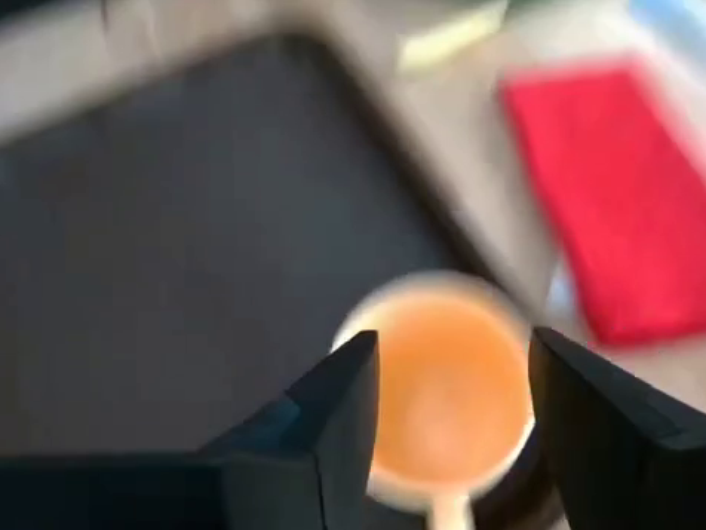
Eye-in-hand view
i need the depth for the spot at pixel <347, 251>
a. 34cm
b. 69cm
a.
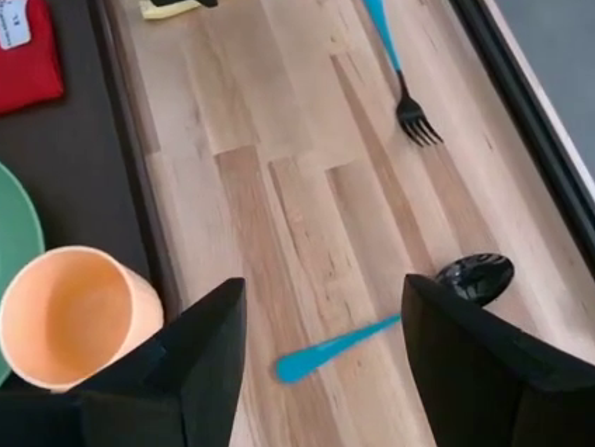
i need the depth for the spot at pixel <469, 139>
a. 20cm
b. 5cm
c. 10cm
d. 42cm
d.
